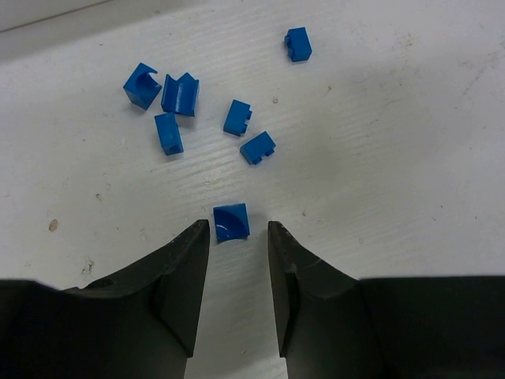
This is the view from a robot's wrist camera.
**Question:** Suppose the blue arch brick at x=230, y=217 stays put and the small blue lego at x=140, y=87 is blown toward it. Would the small blue lego at x=140, y=87 drift to the right in the photo?
**Answer:** Yes.

**Question:** From the camera's view, which side of the small blue lego at x=140, y=87 should you push, left or right, to slide it toward the blue arch brick at x=230, y=217?
**Answer:** Left.

